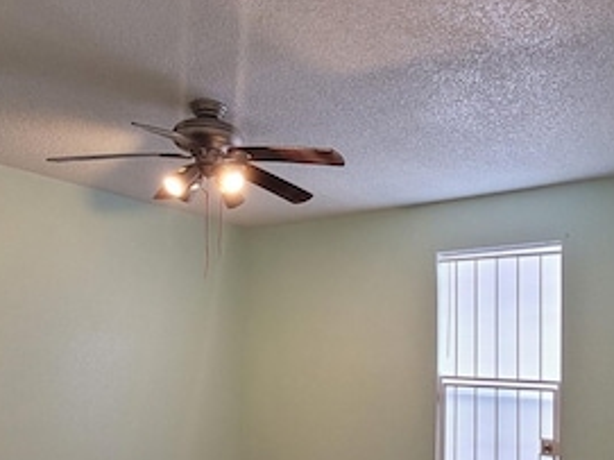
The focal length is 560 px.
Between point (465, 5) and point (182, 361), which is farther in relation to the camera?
point (182, 361)

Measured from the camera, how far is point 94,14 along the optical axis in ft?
6.80

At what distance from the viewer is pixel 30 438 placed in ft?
11.7

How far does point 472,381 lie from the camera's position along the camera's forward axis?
3.66 m

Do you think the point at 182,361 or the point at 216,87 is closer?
the point at 216,87

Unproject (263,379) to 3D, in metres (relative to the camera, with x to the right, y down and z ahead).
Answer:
(-0.35, 1.36, 4.83)

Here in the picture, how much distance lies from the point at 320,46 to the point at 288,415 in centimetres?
329

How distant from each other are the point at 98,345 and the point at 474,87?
305 centimetres

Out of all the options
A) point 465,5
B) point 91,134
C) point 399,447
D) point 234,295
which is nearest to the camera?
point 465,5

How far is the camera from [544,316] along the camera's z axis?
3439 millimetres

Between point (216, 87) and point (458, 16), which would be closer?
point (458, 16)

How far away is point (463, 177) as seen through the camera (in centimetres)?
350

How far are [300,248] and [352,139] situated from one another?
6.33ft

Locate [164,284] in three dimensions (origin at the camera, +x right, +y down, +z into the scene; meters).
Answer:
(-1.08, 0.48, 4.51)

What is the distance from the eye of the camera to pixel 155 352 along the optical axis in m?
4.35

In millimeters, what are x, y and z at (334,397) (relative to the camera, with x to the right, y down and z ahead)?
(239, 1383, 4324)

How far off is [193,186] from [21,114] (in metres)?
0.90

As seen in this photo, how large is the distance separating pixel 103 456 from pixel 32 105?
2.40 meters

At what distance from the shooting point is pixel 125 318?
422cm

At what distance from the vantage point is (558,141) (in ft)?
9.36

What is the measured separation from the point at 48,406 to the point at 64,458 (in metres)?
0.37

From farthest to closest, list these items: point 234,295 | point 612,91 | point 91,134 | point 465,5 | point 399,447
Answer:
point 234,295 → point 399,447 → point 91,134 → point 612,91 → point 465,5

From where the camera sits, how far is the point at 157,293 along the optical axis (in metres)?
4.45
